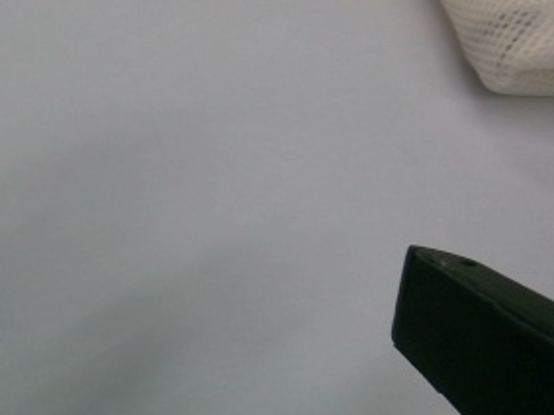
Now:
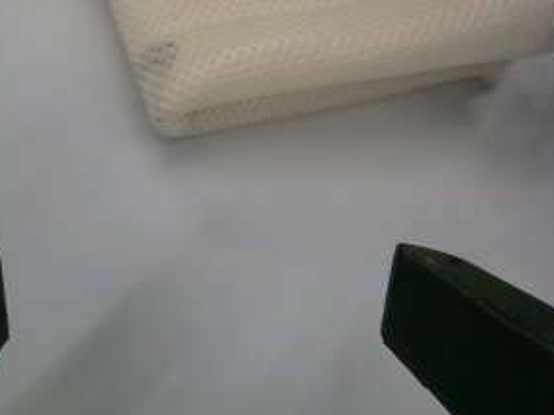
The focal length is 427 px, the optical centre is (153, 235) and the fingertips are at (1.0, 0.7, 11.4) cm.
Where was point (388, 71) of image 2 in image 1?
out of view
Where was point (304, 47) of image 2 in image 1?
out of view
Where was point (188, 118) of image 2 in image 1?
[524, 76]
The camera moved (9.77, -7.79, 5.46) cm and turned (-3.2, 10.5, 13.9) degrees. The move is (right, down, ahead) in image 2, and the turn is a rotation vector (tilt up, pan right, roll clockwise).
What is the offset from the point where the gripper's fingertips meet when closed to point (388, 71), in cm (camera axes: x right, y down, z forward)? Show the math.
Match in image 1: out of view, so can't triangulate
Depth ~ 17.6 cm
Right of the camera = (x - centre x) * depth / focal length = (388 - 153) * 17.6 / 427 = 9.7 cm
Down from the camera = (y - centre y) * depth / focal length = (71 - 235) * 17.6 / 427 = -6.8 cm
From the fingertips = (right, down, depth) - fingertips = (9.7, -6.8, 17.6) - (1.0, 0.7, 11.4) = (8.7, -7.5, 6.2) cm
Is that point where the fingertips would close? no
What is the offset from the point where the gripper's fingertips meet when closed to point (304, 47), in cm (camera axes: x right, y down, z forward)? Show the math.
Match in image 1: out of view, so can't triangulate
Depth ~ 16.3 cm
Right of the camera = (x - centre x) * depth / focal length = (304 - 153) * 16.3 / 427 = 5.8 cm
Down from the camera = (y - centre y) * depth / focal length = (47 - 235) * 16.3 / 427 = -7.2 cm
From the fingertips = (right, down, depth) - fingertips = (5.8, -7.2, 16.3) - (1.0, 0.7, 11.4) = (4.8, -7.9, 4.9) cm
Is that point where the fingertips would close? no
